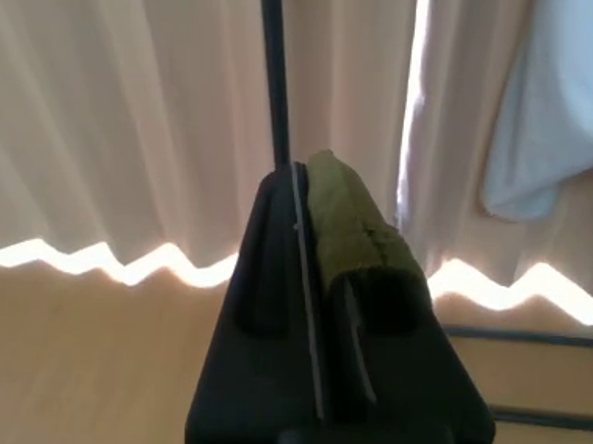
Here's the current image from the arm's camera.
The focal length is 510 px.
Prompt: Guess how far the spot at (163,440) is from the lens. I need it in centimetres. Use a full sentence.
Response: From the viewpoint of this photo, the spot at (163,440) is 89.2 centimeters away.

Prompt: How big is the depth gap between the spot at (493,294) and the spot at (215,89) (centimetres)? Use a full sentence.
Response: Subtracting the depth of the spot at (215,89) from that of the spot at (493,294) gives 23.8 centimeters.

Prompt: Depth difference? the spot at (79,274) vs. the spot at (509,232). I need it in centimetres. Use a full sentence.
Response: With the spot at (509,232) set to zero depth, the spot at (79,274) sits at 22.9 centimeters.

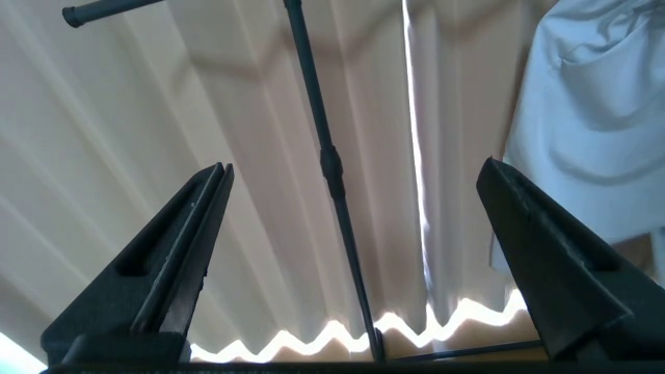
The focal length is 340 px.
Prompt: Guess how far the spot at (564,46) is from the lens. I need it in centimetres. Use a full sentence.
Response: From the viewpoint of this photo, the spot at (564,46) is 49.4 centimeters away.

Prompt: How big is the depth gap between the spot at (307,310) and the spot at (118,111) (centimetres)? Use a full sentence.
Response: Subtracting the depth of the spot at (118,111) from that of the spot at (307,310) gives 39.9 centimeters.

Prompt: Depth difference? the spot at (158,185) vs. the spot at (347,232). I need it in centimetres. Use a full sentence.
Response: With the spot at (347,232) set to zero depth, the spot at (158,185) sits at 14.8 centimeters.

